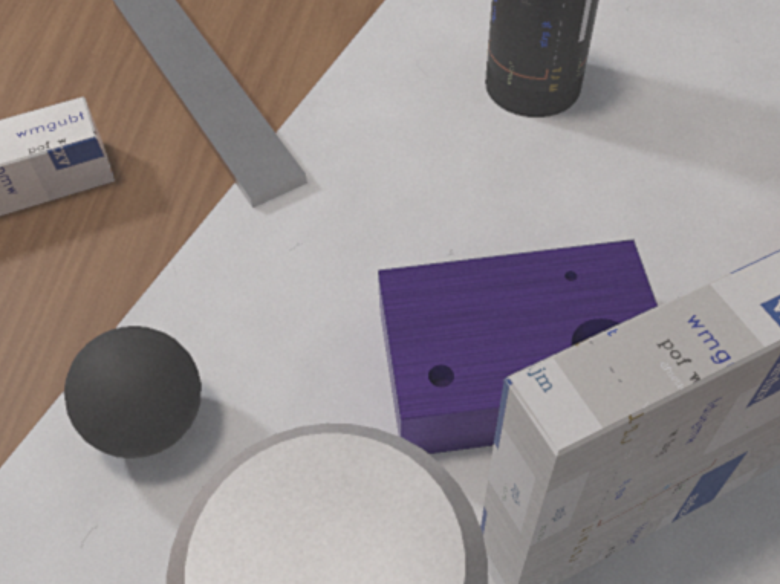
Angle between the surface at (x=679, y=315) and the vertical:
90 degrees
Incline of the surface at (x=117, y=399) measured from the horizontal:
36 degrees
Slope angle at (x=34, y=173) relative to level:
90 degrees
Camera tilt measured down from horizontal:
55 degrees
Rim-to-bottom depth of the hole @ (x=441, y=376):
0.9 cm
